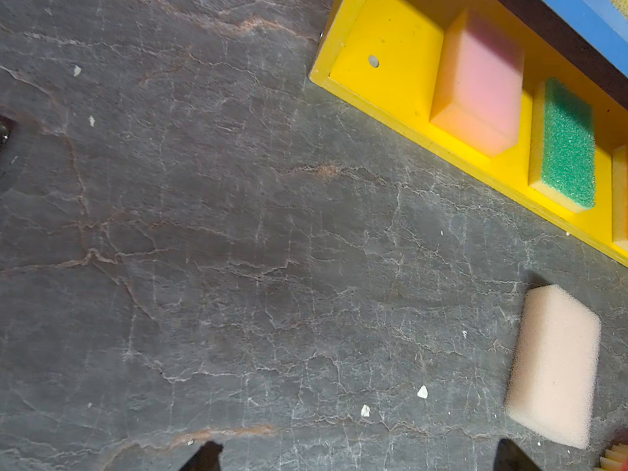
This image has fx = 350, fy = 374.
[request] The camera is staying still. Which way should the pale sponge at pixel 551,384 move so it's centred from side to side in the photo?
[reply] Left.
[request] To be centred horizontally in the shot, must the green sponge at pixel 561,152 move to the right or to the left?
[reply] Left.
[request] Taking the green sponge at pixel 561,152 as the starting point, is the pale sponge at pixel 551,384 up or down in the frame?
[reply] Down.
